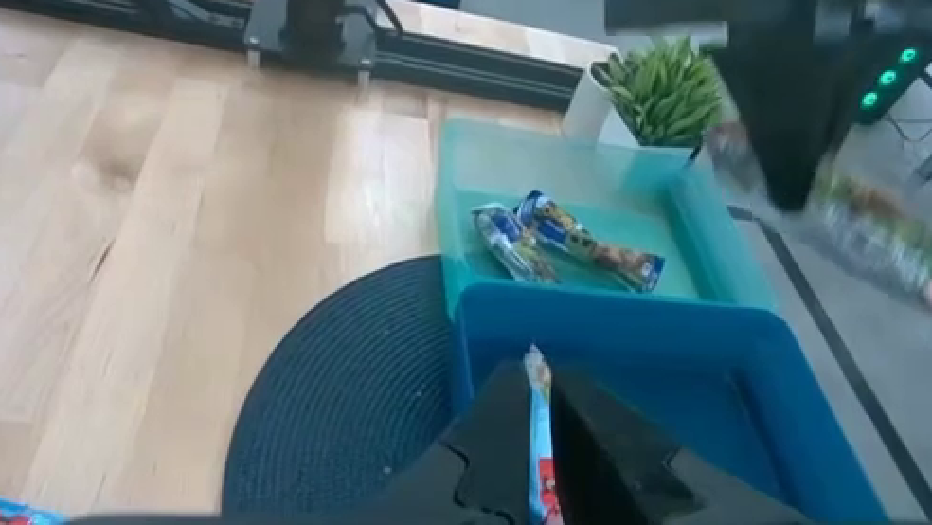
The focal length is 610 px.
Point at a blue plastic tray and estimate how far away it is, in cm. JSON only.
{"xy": [699, 361], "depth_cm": 50.1}
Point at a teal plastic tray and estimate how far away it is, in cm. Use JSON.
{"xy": [641, 198], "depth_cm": 62.8}
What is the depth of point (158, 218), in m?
0.459
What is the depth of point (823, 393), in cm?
42.3
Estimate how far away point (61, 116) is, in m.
0.501
